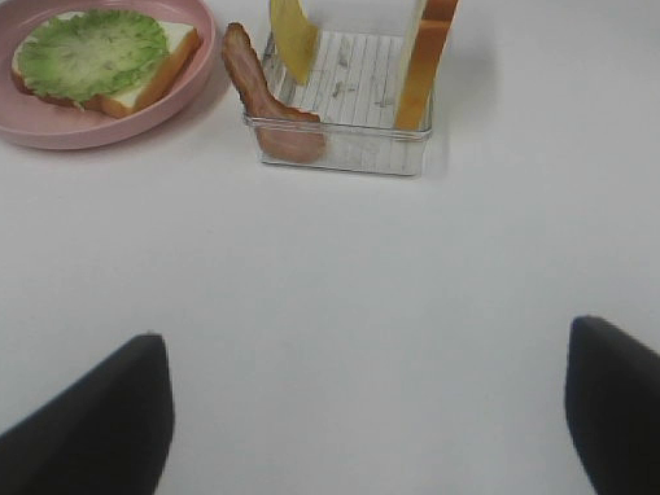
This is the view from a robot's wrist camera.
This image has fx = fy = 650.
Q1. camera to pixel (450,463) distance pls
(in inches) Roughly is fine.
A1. 14 in

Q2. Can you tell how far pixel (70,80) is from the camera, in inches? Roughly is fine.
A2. 20 in

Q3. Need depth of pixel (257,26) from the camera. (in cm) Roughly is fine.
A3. 58 cm

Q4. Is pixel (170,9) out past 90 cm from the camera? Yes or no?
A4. no

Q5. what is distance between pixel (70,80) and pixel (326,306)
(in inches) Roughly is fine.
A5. 11 in

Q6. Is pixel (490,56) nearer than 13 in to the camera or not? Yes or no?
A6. no

